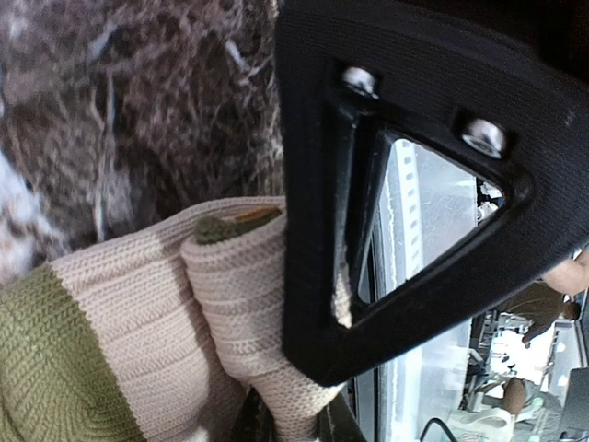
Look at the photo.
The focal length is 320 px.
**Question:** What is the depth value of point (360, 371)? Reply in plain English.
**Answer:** Approximately 2.4 inches.

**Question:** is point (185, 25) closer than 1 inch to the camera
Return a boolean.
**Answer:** False

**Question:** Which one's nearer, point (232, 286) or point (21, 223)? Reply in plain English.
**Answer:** Point (21, 223) is closer to the camera.

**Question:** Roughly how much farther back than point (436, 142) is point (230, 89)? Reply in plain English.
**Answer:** Close to 1.6 inches.

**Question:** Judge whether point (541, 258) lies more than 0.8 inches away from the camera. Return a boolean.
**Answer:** True

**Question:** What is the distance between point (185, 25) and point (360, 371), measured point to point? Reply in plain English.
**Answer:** Best guess: 3.9 inches.

